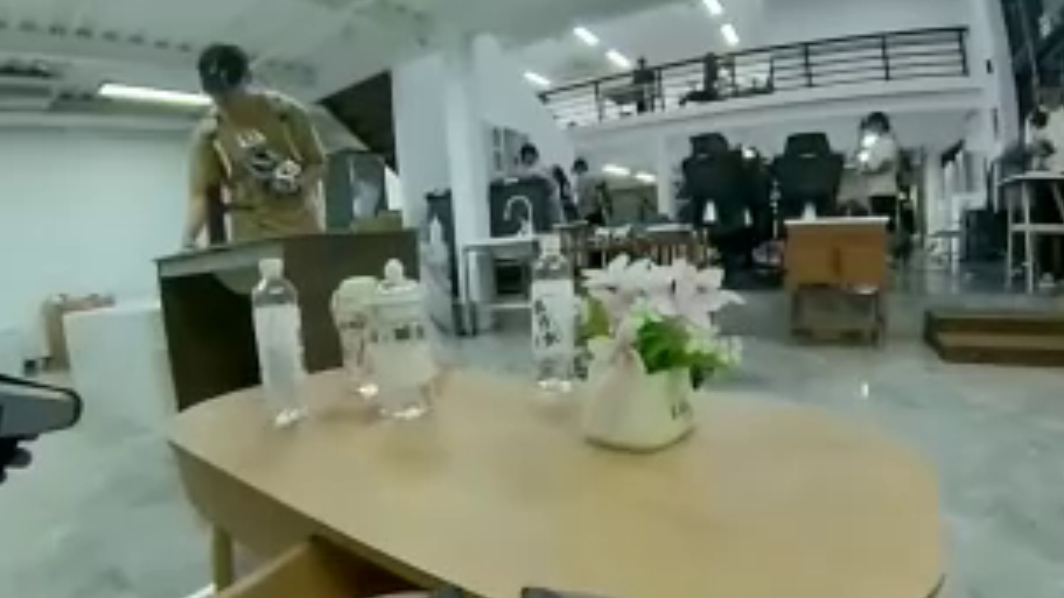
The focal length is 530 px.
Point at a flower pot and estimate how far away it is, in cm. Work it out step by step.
Pixel: (635, 407)
Endpoints: (582, 407), (691, 407)
Size in the image = 691 - 582 = 109 px
Real size ≈ 11.3 cm
Depth = focal length * real size / size in the image = 530 * 11.3 / 109 = 54.9 cm
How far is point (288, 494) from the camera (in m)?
0.468
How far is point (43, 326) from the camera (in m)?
4.585
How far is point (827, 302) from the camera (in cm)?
300.9
